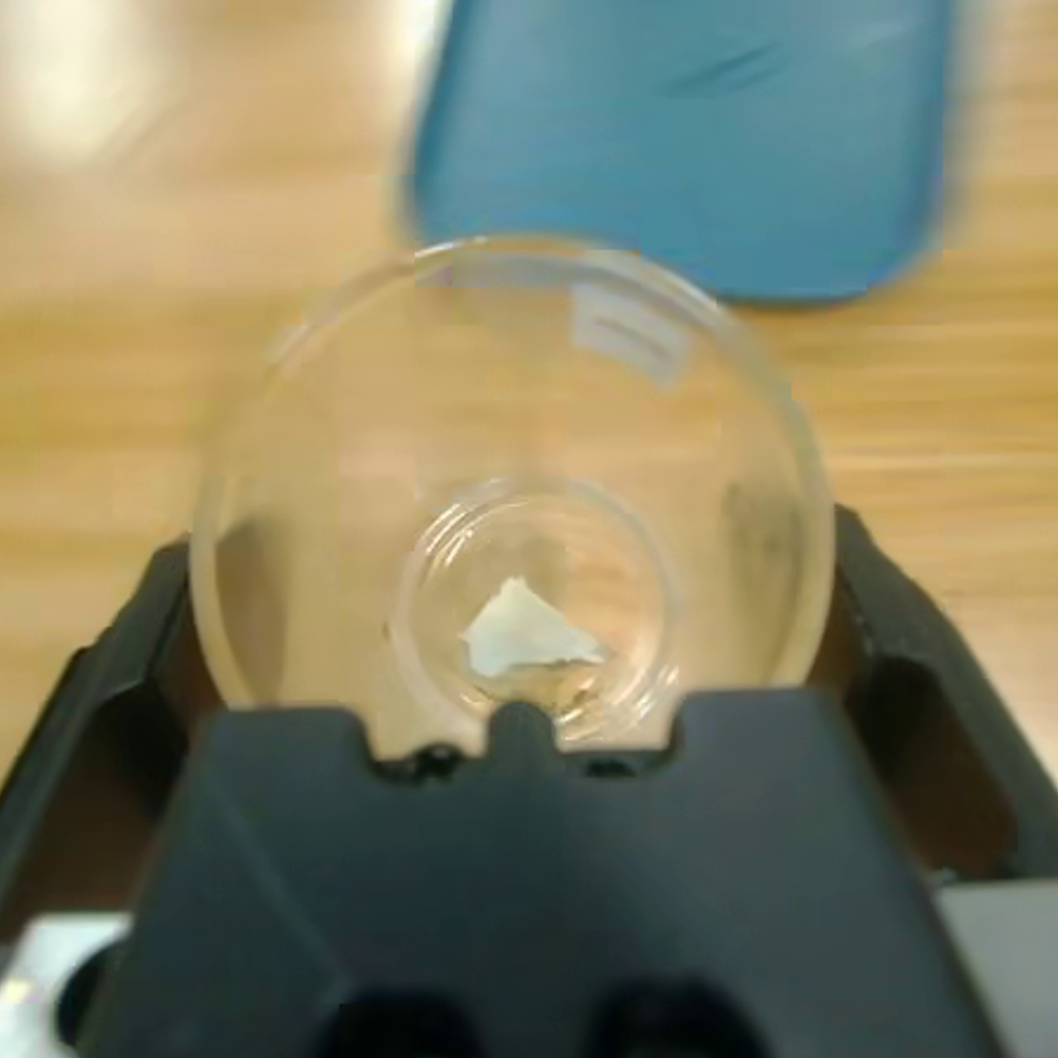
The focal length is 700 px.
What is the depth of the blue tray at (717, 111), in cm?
22.2
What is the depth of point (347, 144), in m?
0.25
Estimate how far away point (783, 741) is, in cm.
5.4
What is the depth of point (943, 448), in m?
0.20
